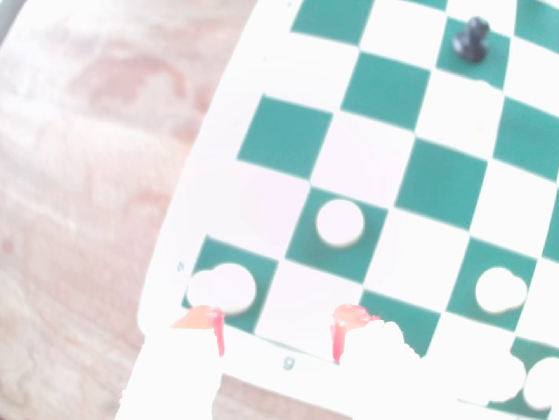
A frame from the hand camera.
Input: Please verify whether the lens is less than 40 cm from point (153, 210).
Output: yep
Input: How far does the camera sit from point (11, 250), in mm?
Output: 228 mm
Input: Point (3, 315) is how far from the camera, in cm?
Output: 22.6 cm
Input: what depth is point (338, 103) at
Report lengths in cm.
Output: 20.9 cm
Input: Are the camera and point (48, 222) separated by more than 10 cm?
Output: yep
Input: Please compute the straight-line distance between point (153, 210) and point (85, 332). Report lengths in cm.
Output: 7.3 cm
